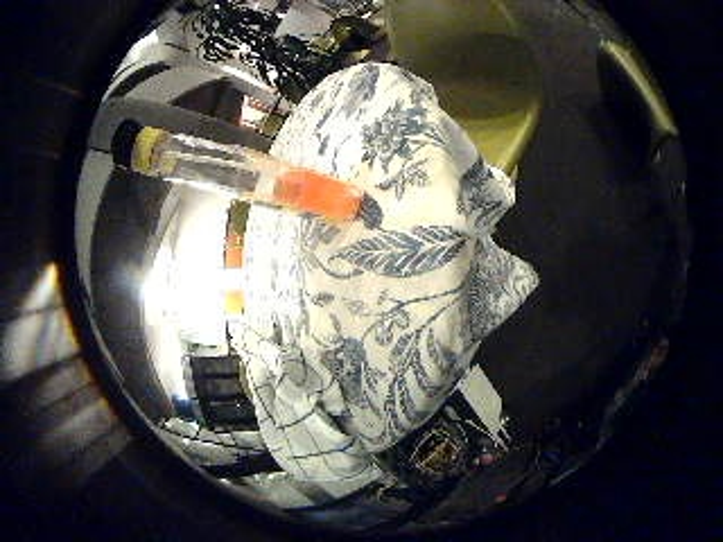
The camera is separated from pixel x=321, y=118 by 10 inches.
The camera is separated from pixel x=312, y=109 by 12 inches.
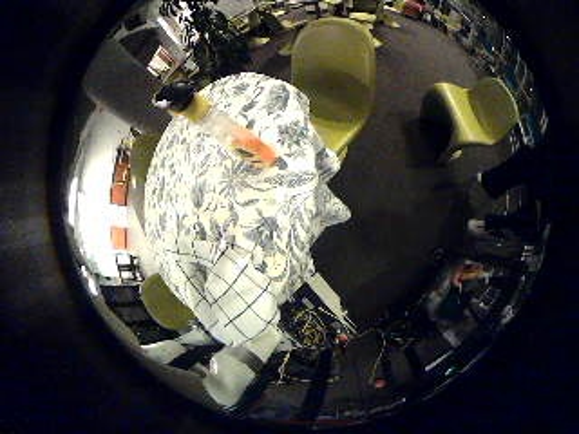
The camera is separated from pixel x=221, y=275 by 8 inches.
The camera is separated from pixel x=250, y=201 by 11 inches.
